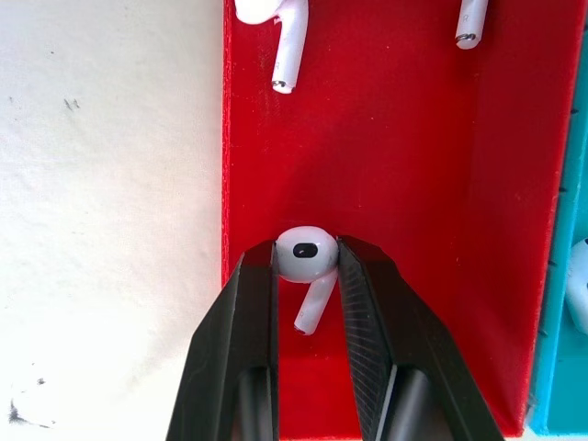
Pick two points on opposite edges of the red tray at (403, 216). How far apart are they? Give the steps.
Physical span ≈ 8.8 cm
Endpoints: (222, 214), (553, 218)
Span in pixels = sqrt((553 - 222)^2 + (218 - 214)^2) = 331 px
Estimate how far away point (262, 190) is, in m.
0.110
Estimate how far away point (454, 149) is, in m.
0.111
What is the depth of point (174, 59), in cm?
10.6
